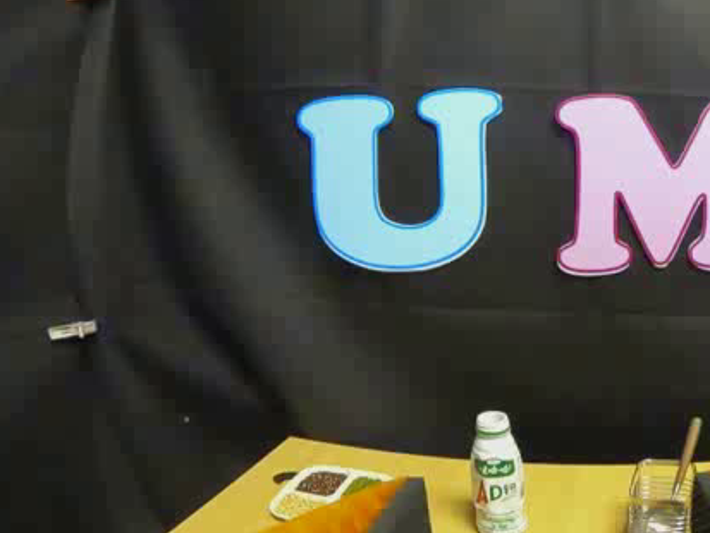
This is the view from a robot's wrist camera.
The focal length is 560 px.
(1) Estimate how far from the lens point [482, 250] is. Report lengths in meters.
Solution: 0.840 m
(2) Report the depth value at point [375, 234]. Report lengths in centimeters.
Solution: 89.0 cm
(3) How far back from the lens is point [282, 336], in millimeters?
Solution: 963 mm
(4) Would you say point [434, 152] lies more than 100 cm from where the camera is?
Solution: no
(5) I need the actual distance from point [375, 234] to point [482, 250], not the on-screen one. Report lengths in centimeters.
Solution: 17.5 cm
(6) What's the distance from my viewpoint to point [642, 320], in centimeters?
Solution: 75.9 cm
